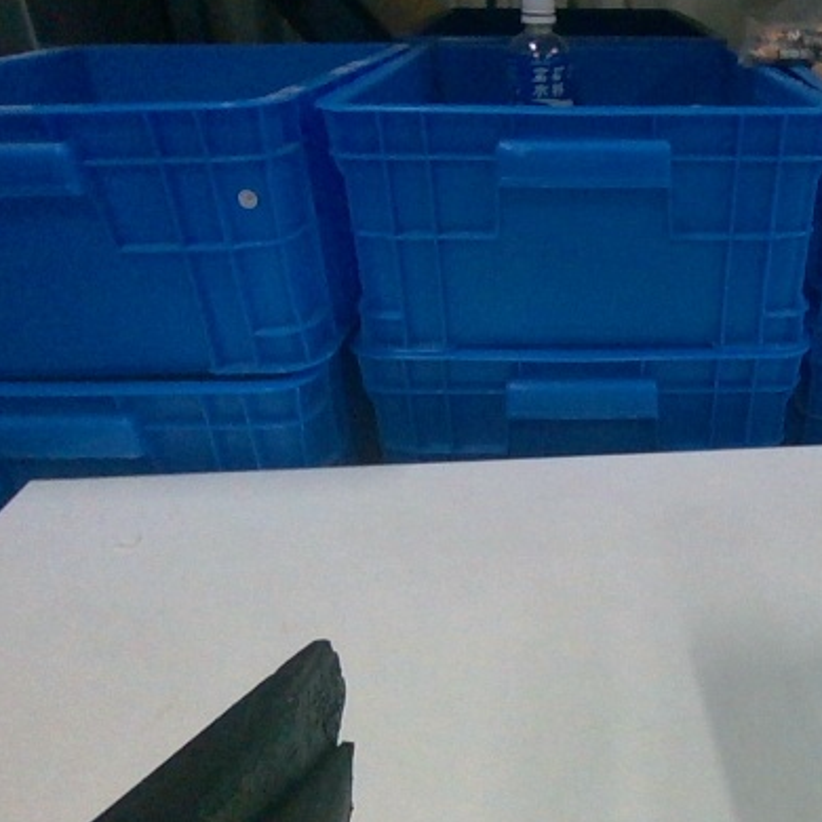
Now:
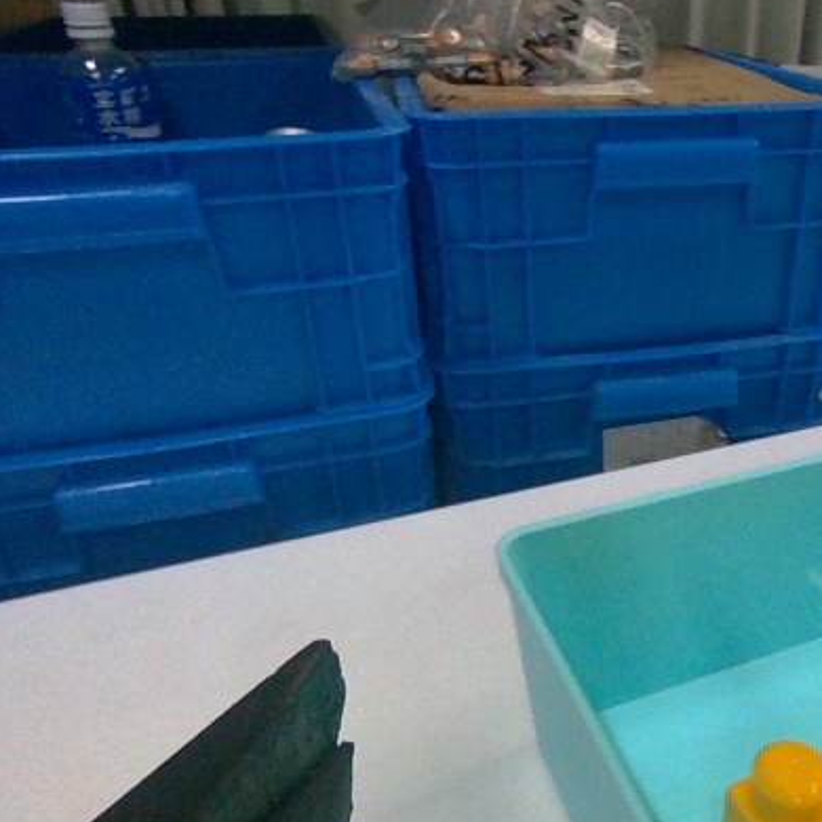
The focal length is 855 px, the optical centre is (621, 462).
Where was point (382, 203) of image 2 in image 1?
[810, 171]
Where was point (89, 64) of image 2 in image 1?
[532, 45]
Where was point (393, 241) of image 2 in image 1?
[809, 205]
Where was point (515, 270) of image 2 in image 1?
out of view
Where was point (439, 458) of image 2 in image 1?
[790, 408]
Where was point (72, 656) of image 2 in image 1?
[526, 509]
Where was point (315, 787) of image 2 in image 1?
on the gripper
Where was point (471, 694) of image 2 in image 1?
out of view
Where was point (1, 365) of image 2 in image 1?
[493, 276]
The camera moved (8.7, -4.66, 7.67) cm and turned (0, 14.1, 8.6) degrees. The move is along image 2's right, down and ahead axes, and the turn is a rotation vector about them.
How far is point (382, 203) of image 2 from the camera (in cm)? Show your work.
Match in image 1: (810, 171)
Lens distortion: small
With the camera's turn undone = (810, 171) rotated by (0, -14.1, -8.6) degrees = (553, 167)
Disparity in x = 553 - 382 = 171 px
Pixels from centre = 553 - 621 = -68 px
Depth = (focal length * move right - pixels from centre * move ahead) / disparity = (855 * 8.7 - (-68) * 7.67) / 171 = (7438.5 - (-521.56)) / 171 = 7960.06 / 171 = 46.6 cm
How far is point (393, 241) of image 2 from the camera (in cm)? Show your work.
Match in image 1: (809, 205)
Lens distortion: small
With the camera's turn undone = (809, 205) rotated by (0, -14.1, -8.6) degrees = (557, 200)
Disparity in x = 557 - 393 = 164 px
Pixels from centre = 557 - 621 = -64 px
Depth = (focal length * move right - pixels from centre * move ahead) / disparity = (855 * 8.7 - (-64) * 7.67) / 164 = (7438.5 - (-490.88)) / 164 = 7929.38 / 164 = 48.3 cm
